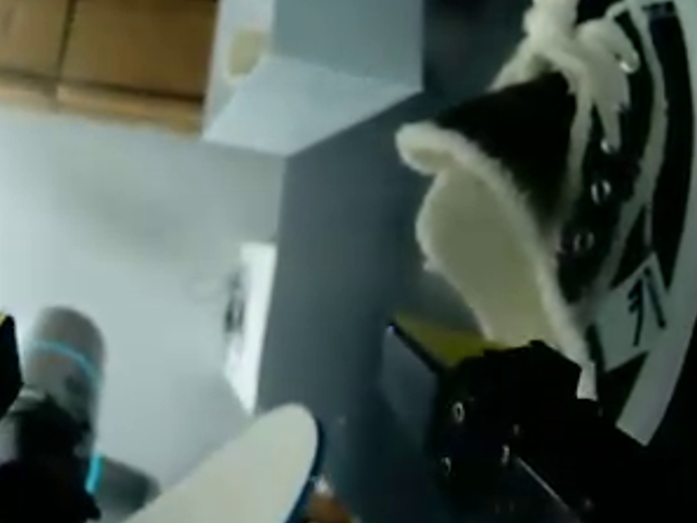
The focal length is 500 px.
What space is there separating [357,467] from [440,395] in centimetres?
39.6

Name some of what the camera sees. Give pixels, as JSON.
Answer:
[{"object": "raised tongue", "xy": [484, 184]}]

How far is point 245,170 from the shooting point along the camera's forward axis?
5.097 ft

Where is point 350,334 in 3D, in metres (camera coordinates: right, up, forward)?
(0.005, -0.074, 0.510)

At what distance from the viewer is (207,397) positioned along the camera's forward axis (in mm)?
1603

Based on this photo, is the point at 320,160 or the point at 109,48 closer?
the point at 320,160

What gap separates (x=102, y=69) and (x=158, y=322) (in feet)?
2.674

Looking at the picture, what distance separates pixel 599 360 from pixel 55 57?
59.69 inches

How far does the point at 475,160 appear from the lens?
0.143m

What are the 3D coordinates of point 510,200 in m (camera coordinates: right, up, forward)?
(0.048, 0.015, 0.140)

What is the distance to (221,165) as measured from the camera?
1524 mm

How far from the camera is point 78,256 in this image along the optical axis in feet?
4.557

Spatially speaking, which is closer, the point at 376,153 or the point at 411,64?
the point at 411,64

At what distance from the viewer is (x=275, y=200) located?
1602 mm

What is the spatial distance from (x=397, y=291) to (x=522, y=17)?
0.240 meters

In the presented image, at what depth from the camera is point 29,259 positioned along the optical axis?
1328mm

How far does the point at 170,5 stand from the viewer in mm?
1285

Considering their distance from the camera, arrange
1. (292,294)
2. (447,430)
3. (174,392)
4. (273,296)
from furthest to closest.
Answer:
(174,392)
(273,296)
(292,294)
(447,430)
